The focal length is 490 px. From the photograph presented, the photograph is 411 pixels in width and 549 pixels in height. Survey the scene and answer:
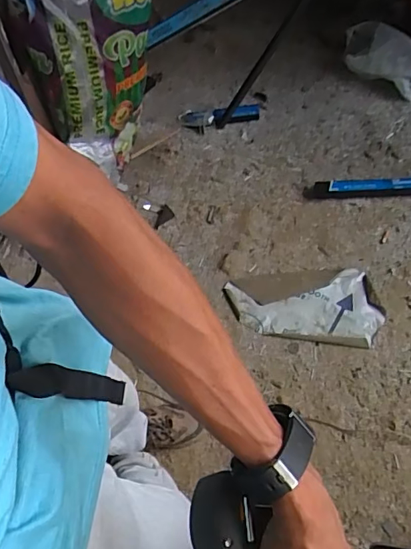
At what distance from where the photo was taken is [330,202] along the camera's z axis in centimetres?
147.8

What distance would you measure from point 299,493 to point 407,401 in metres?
0.98

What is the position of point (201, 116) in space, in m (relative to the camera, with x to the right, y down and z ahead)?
(-0.012, -0.539, 1.669)

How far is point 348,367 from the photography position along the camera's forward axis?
123.1 cm

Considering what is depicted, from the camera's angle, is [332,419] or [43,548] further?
[332,419]

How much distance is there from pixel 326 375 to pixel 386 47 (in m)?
1.10

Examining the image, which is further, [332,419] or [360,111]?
[360,111]

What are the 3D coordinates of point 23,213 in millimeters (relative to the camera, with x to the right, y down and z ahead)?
(-88, -30, 237)

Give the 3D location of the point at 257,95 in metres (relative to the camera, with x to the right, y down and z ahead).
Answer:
(0.187, -0.636, 1.739)

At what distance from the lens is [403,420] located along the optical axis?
1.15m

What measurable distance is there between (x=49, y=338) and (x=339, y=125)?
4.918 feet

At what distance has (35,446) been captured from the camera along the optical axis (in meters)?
0.33

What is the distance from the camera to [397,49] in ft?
5.12

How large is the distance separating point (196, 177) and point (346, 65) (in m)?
0.68

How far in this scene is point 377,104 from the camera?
1666 millimetres

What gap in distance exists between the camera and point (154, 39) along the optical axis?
5.063 feet

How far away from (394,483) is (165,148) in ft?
3.92

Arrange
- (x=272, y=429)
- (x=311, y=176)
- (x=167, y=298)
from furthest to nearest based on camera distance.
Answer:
1. (x=311, y=176)
2. (x=272, y=429)
3. (x=167, y=298)

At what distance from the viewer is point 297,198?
1.50 metres

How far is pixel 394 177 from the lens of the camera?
4.919ft

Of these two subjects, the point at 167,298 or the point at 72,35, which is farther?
the point at 72,35

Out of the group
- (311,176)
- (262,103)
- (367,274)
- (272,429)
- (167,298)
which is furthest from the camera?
(262,103)

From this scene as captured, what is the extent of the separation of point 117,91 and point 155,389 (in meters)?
0.76
